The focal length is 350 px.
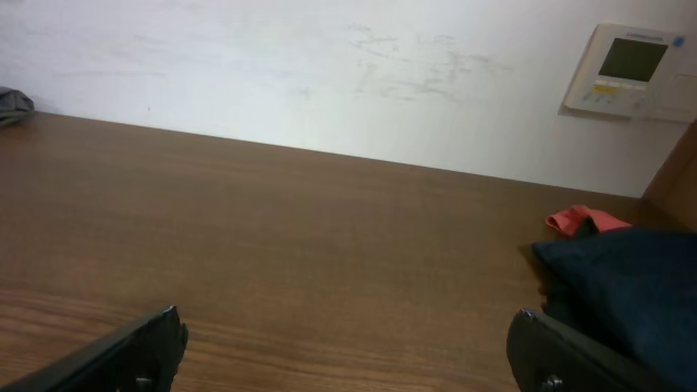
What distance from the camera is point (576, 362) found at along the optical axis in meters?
0.069

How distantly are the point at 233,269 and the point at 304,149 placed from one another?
319 mm

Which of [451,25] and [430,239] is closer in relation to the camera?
[430,239]

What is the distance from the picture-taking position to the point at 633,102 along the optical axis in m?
0.552

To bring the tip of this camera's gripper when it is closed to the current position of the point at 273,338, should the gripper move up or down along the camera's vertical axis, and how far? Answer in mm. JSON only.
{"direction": "down", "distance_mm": 81}

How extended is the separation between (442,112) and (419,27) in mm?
138

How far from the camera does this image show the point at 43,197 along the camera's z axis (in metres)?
0.403

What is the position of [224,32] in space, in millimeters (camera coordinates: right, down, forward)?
(-185, -251, 541)

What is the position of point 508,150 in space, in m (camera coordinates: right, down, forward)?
(0.283, -0.077, 0.612)

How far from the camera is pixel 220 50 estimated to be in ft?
1.818

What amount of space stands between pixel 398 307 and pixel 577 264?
0.656ft

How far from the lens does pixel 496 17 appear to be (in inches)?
20.20

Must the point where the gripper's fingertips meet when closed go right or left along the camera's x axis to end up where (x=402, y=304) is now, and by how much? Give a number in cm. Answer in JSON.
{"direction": "right", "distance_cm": 5.4}

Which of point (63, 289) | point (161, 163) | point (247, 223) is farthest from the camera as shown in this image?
point (161, 163)

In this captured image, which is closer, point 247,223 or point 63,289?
point 63,289

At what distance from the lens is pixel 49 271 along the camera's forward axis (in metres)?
0.311

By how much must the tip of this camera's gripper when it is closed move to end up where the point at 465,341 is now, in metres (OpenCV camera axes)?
(0.105, 0.093, 0.212)

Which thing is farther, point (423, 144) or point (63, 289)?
point (423, 144)

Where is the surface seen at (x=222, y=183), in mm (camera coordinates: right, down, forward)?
(-169, -16, 486)

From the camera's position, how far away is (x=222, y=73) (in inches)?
22.47

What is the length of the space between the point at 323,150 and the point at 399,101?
154mm

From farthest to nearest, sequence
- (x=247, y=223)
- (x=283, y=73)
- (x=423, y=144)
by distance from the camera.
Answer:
(x=423, y=144)
(x=283, y=73)
(x=247, y=223)

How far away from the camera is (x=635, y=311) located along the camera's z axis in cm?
30.3

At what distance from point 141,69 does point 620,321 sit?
70.3cm

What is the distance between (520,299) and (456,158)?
0.315 metres

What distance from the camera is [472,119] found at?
58.8cm

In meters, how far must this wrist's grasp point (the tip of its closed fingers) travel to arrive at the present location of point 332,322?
0.223
